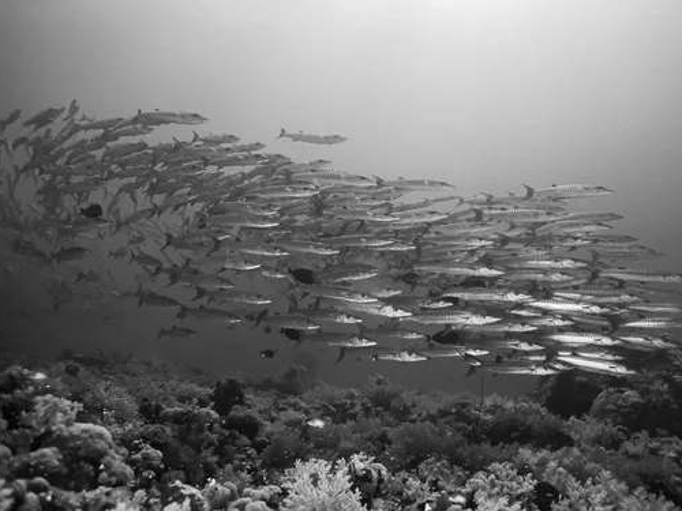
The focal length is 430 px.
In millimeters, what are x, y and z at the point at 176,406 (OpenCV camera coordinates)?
(-2990, 2762, 7957)

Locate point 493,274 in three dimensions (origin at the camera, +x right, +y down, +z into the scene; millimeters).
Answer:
(3198, 398, 8823)

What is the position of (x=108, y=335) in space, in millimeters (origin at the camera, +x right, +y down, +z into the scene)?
(-38700, 13409, 73295)

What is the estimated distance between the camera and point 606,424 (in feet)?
30.8

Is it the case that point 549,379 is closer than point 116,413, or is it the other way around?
point 116,413

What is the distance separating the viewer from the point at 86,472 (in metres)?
4.73

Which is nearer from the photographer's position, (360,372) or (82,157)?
(82,157)

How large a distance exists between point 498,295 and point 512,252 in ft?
6.54

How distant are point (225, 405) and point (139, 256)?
4.54 meters

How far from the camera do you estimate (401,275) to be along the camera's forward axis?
9.35 m

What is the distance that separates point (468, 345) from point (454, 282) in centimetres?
251

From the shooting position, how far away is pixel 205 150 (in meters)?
10.6

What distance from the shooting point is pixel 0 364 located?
1532 centimetres

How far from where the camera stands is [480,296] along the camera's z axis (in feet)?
27.7

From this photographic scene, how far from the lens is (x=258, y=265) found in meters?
9.58

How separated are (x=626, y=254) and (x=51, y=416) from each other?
36.7ft

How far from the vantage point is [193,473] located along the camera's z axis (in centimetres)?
596

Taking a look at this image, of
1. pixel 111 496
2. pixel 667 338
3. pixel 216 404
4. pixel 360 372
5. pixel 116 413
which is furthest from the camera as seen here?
pixel 360 372

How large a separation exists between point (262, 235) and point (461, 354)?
19.9 ft

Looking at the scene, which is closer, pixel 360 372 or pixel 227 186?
pixel 227 186

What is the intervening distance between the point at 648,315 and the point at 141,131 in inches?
510

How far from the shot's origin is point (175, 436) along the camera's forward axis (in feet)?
21.8

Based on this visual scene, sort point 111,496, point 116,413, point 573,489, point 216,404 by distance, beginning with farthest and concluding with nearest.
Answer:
1. point 216,404
2. point 116,413
3. point 573,489
4. point 111,496
